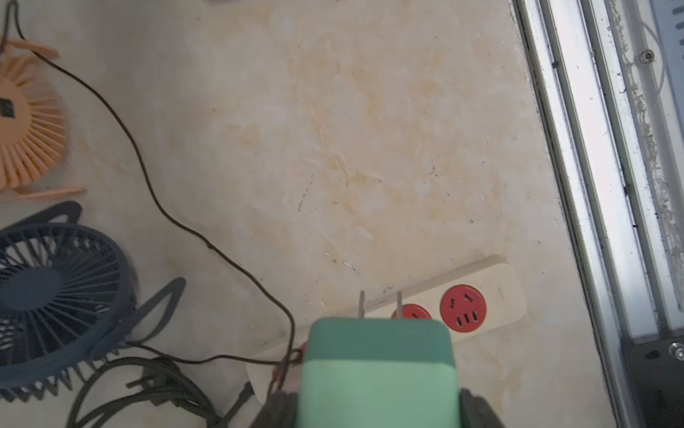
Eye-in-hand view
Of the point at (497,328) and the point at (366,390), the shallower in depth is the point at (366,390).
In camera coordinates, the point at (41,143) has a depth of 351 mm.
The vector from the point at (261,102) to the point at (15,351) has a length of 262 mm.
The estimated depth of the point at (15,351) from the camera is 291 mm.
